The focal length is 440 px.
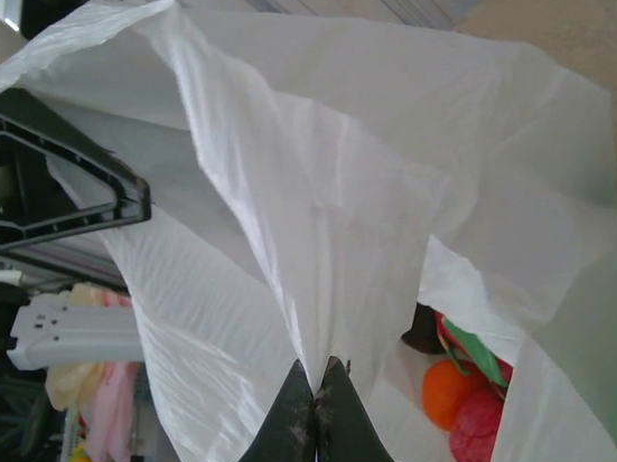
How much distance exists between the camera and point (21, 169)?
206 millimetres

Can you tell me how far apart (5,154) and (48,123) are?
0.135 feet

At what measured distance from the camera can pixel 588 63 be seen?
16.69 inches

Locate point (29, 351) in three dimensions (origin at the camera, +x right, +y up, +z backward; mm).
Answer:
(-275, -119, -434)

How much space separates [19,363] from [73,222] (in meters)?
0.322

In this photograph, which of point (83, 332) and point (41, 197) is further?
point (83, 332)

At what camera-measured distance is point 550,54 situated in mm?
461

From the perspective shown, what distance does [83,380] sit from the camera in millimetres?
875

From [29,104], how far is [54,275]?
67.1 cm

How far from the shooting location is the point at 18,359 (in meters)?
0.435

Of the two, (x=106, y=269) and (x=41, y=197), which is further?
(x=106, y=269)

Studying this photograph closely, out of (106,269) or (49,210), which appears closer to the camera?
(49,210)

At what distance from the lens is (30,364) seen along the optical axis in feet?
1.453

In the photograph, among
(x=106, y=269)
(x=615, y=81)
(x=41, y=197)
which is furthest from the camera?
(x=106, y=269)

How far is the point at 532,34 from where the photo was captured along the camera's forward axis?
0.490m

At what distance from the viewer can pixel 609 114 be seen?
1.246ft

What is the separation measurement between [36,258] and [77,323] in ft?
1.244

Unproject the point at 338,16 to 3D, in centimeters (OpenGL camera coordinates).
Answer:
(4.4, 30.9, -63.0)

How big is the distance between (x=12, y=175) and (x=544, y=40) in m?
0.511

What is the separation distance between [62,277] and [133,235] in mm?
655

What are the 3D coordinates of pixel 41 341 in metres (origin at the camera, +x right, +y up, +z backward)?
(-0.266, -0.111, -0.440)

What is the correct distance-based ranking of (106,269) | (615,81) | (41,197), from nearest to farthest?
1. (41,197)
2. (615,81)
3. (106,269)

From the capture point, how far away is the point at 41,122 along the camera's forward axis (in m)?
0.176
